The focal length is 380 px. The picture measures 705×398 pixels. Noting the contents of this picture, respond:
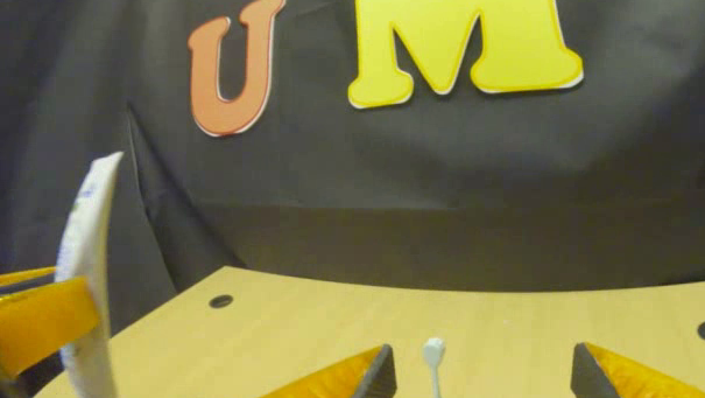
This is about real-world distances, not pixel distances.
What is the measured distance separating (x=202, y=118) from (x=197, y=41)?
213 millimetres

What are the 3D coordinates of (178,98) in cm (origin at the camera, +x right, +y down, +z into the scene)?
(-45.9, -26.4, 83.4)

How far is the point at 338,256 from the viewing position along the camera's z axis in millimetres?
661

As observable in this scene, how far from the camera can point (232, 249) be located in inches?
32.50

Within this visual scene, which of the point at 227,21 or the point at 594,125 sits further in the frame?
the point at 227,21

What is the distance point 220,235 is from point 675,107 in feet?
2.920

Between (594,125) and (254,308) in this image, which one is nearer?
(594,125)

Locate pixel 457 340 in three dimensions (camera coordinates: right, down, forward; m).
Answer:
(0.123, 0.209, 0.440)

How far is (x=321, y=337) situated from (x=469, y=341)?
213mm

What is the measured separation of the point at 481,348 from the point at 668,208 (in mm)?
322

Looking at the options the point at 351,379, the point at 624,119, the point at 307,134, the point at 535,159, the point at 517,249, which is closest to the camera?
the point at 351,379

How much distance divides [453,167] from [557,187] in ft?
0.477

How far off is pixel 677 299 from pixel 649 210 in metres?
0.159

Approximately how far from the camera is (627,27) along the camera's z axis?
0.314 metres

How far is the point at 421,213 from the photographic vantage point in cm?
54.3

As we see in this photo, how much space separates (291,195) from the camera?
67.2cm

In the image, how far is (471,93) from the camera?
0.459 meters

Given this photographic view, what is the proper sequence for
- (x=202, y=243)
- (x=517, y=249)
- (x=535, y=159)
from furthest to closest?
(x=202, y=243), (x=517, y=249), (x=535, y=159)

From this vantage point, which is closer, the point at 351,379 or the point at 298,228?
the point at 351,379

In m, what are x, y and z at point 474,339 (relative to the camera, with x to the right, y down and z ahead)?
(0.145, 0.208, 0.434)

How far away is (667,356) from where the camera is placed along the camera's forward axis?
0.271 metres

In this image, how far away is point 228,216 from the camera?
31.01 inches

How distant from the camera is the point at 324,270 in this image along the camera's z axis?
695 millimetres
